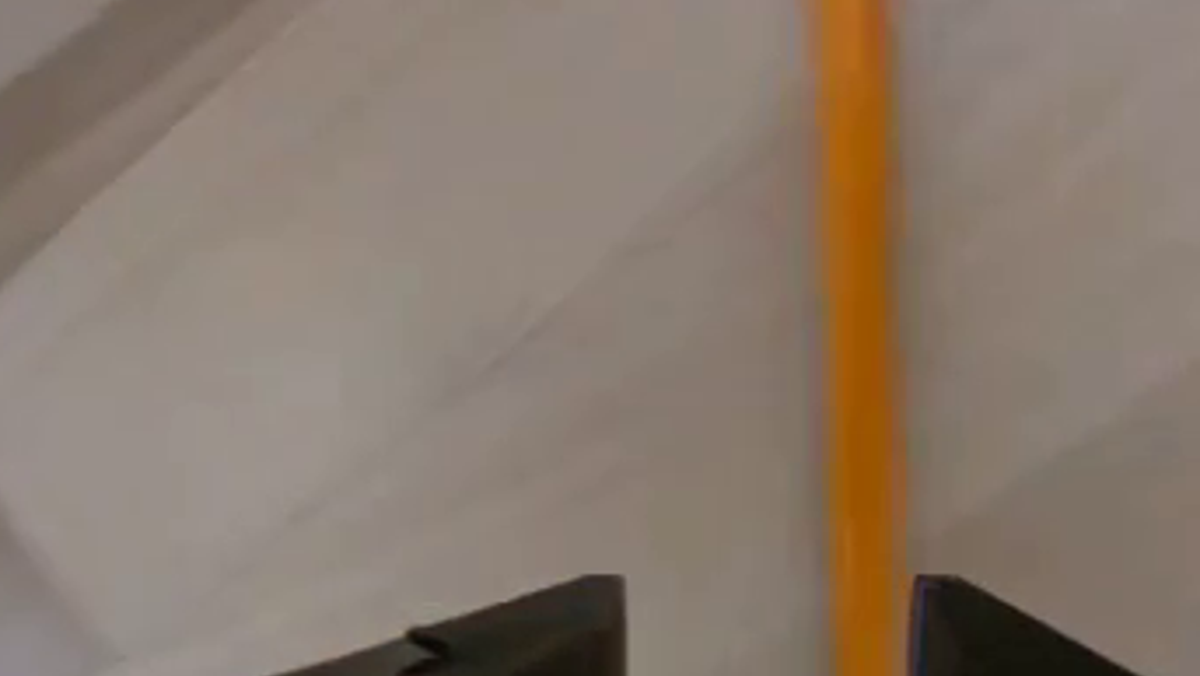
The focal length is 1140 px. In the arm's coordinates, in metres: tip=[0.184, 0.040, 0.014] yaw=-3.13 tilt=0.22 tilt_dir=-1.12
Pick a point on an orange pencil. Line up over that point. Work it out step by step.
Orange pencil: pixel (848, 68)
Spot straight below the gripper: (736, 586)
Offset right in the image ≈ 0.012 m
Offset up in the image ≈ 0.054 m
Image right, in the arm's axes = (cos(yaw), sin(yaw)) = (cos(-3.13), sin(-3.13)) = (-1.000, -0.012)
Image up, in the arm's axes = (-sin(yaw), cos(yaw)) = (0.012, -1.000)
Move = offset right · image right + offset up · image up = 0.012 · (-1.000, -0.012) + 0.054 · (0.012, -1.000) = (-0.011, -0.054) m
Target = tip + move = (0.184, 0.040) + (-0.011, -0.054) = (0.173, -0.014) m
Distance to move = √((-0.011)² + (-0.054)²) = 0.055 m
Lined up before the move (within 0.02 m)? 0.055 ≥ 0.02, so no
